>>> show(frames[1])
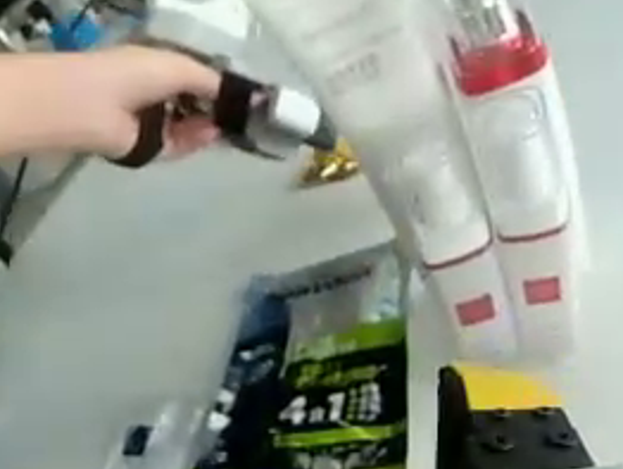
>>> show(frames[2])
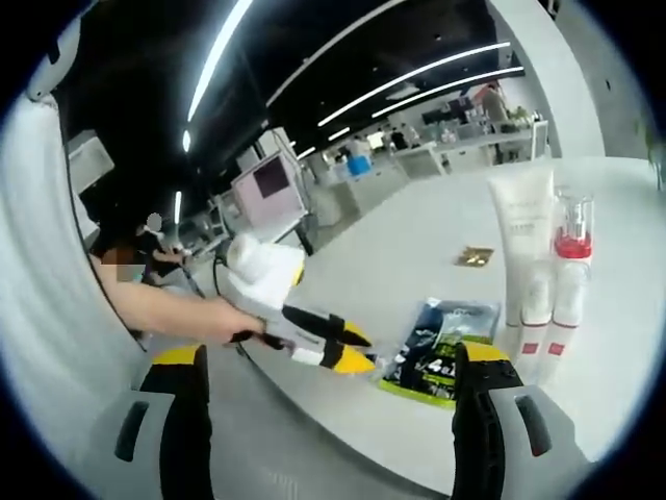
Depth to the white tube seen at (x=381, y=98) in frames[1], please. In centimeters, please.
18.6 centimetres, roughly.
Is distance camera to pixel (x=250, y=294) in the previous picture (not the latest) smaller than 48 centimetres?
Yes
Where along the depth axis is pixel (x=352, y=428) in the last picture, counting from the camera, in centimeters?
Close to 18.0 centimetres.
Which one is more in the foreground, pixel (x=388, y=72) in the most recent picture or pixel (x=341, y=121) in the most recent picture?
Pixel (x=388, y=72) in the most recent picture is nearer.
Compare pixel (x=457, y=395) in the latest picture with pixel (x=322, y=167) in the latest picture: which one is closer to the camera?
pixel (x=457, y=395) in the latest picture
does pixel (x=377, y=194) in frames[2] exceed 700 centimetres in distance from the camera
No
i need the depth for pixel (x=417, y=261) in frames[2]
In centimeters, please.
43.2 centimetres, roughly.
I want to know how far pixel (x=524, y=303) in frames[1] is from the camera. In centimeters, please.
Roughly 18.6 centimetres from the viewpoint.
